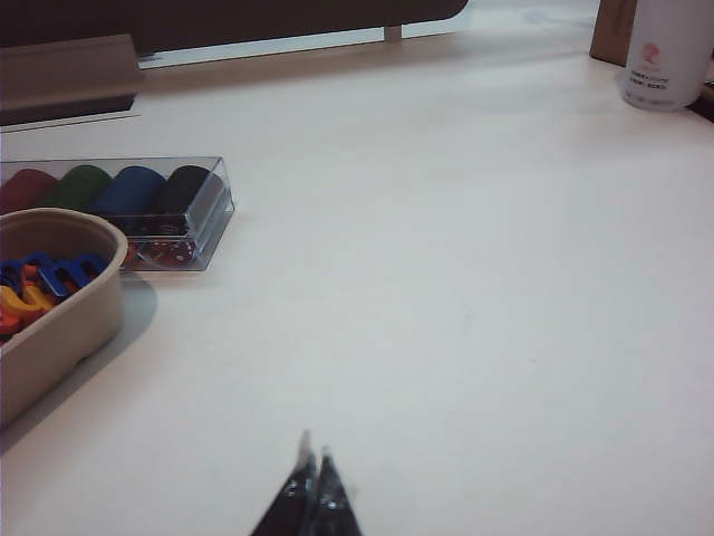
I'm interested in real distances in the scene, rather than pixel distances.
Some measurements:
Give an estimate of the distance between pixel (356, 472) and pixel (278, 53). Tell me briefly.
Estimated: 0.594 m.
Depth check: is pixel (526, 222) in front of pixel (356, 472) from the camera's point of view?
no
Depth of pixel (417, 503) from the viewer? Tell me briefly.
0.204 m, roughly.
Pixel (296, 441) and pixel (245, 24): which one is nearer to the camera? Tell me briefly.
Pixel (296, 441) is closer to the camera.
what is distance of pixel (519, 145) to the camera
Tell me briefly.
Roughly 0.432 m.
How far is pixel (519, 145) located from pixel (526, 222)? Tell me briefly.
I get 0.115 m.
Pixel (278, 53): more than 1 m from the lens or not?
no
